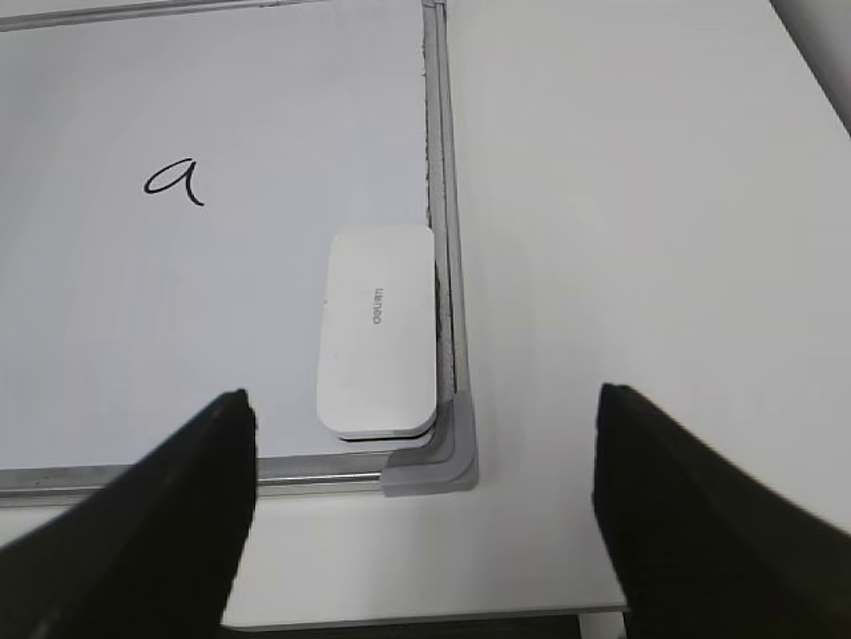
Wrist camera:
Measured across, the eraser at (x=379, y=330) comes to 61 mm.
